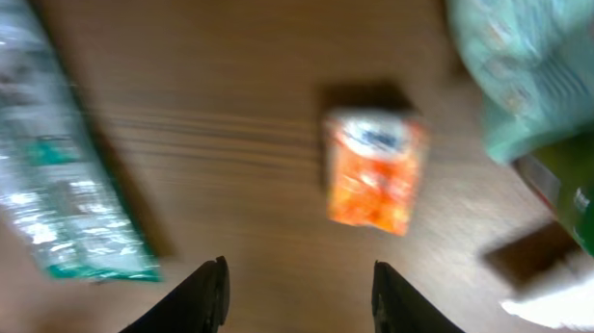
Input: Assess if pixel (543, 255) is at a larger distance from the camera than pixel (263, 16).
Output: Yes.
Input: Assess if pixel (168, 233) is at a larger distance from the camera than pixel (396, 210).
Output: Yes.
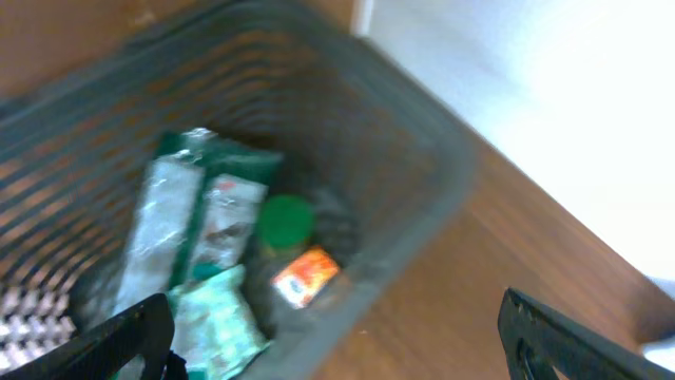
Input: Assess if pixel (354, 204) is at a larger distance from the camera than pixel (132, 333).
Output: Yes.
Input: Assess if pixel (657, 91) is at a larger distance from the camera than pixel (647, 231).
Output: No.
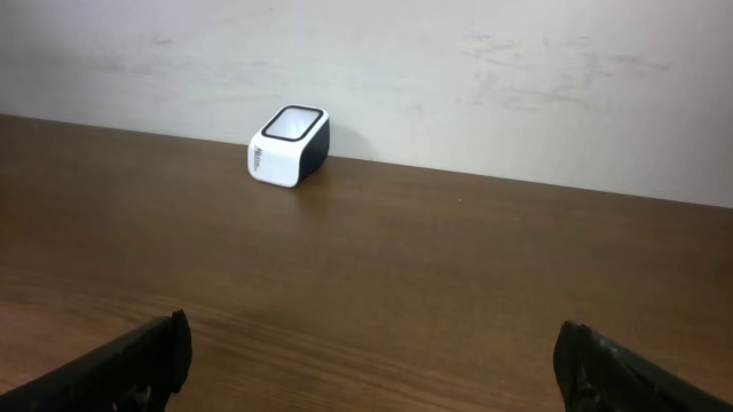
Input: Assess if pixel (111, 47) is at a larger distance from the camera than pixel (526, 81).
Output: Yes.
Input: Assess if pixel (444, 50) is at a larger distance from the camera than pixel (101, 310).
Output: Yes.
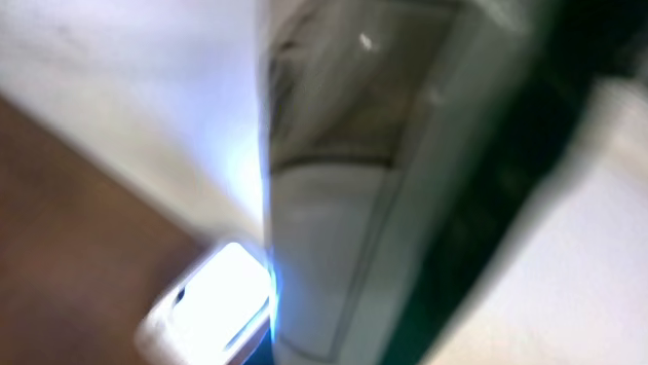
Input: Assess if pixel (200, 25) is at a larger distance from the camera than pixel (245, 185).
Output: No.
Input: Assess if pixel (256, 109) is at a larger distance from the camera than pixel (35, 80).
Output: No.
